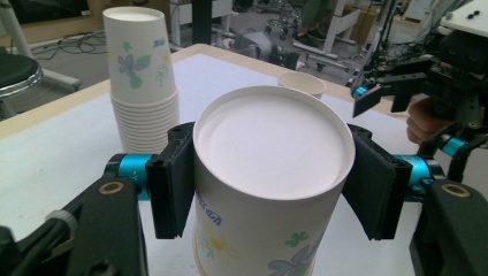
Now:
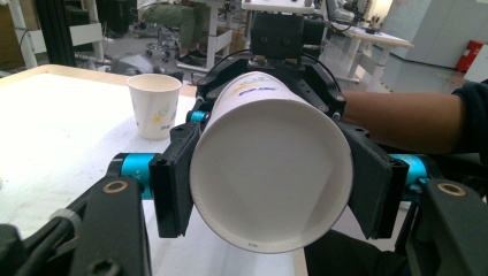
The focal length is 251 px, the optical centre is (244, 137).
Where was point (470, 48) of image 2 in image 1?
out of view
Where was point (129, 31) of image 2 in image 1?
[253, 5]
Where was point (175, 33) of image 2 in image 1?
[296, 10]
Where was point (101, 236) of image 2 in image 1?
on the gripper
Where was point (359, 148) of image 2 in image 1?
on the gripper
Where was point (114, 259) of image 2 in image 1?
on the gripper
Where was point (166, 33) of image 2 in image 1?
[287, 9]
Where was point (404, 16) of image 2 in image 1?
out of view
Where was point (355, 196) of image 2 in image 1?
on the gripper
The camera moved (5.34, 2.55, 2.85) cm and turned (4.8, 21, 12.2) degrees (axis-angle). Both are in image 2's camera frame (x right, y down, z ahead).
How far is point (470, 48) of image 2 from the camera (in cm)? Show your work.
Match in image 1: out of view, so can't triangulate
Depth ≈ 380.5 cm
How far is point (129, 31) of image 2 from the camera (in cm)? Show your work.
Match in image 1: (253, 5)
Lens distortion: small
Corrected for the turn = (253, 5) rotated by (-4.8, -21, -12.2) degrees = (132, 33)
Shift in x = 132 - 129 = 3 px, too small to triangulate
Depth ≈ 350.9 cm
